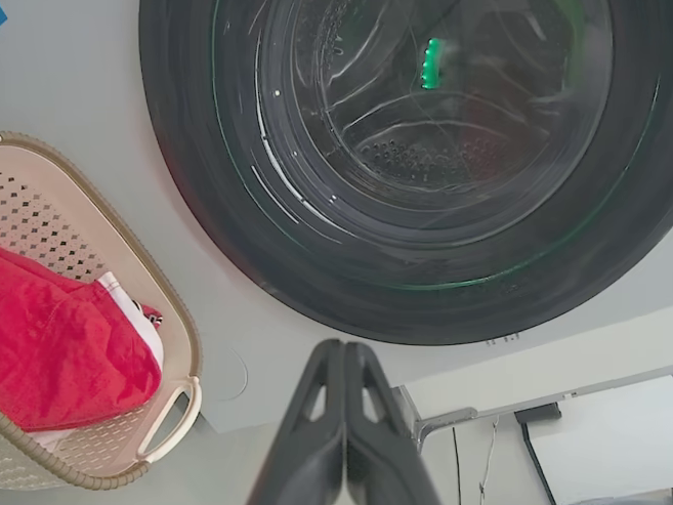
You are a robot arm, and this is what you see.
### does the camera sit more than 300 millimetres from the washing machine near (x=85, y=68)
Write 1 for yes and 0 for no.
1

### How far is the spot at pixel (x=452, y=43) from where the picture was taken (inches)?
around 17.9 inches

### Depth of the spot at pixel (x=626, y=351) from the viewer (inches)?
around 43.0 inches

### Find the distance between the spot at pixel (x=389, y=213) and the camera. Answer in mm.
around 506 millimetres

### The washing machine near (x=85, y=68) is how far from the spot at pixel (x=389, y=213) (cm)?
around 30.8 centimetres

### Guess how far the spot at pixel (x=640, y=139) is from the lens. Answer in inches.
around 15.5 inches

